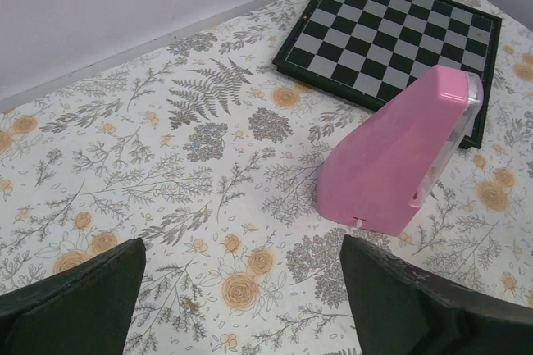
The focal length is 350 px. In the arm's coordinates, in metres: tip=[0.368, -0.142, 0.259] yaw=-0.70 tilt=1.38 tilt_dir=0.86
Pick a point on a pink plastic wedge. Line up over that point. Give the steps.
Pink plastic wedge: pixel (386, 163)
Spot straight below the gripper: (223, 332)
Gap right in the image ≈ 0.146 m
Gap up in the image ≈ 0.137 m
Image right, in the arm's axes = (cos(yaw), sin(yaw)) = (cos(-0.70), sin(-0.70)) = (0.765, -0.644)
Image up, in the arm's axes = (-sin(yaw), cos(yaw)) = (0.644, 0.765)
Move = gap right × image right + gap up × image up = 0.146 × (0.765, -0.644) + 0.137 × (0.644, 0.765) = (0.200, 0.011) m
Goal = tip + move = (0.368, -0.142) + (0.200, 0.011) = (0.568, -0.131) m
Distance to move = √(0.200² + 0.011²) = 0.200 m
Lined up to begin with (within 0.02 m)? 0.200 ≥ 0.02, so no
